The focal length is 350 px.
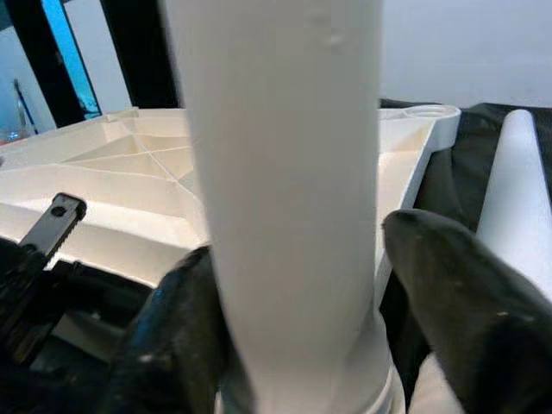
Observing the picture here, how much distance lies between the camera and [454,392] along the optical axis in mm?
68

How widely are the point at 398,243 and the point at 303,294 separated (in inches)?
1.16

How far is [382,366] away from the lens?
0.084m

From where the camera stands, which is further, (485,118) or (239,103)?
(485,118)

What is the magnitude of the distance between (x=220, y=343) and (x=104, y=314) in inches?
4.26

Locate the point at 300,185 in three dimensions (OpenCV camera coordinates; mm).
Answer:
(4, -3, 61)

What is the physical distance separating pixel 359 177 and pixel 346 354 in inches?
1.54

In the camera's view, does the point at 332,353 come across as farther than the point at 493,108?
No

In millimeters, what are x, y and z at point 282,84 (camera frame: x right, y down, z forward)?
(1, -19, 56)

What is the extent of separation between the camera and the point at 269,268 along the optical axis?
66 millimetres

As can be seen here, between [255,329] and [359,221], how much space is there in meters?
0.030

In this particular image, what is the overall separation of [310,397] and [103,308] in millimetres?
112

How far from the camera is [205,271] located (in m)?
0.073

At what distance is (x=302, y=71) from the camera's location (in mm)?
55

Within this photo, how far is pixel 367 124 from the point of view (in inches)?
2.44

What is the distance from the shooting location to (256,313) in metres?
0.069

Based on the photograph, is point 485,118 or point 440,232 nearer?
point 440,232

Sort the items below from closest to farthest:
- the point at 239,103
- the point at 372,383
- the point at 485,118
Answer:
the point at 239,103 → the point at 372,383 → the point at 485,118

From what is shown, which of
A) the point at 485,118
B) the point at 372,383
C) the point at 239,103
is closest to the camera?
the point at 239,103

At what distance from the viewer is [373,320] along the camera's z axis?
0.081 metres

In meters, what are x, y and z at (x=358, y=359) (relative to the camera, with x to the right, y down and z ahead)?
(0.018, 0.035, 0.078)

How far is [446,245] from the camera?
0.233 ft

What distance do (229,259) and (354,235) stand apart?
0.080ft
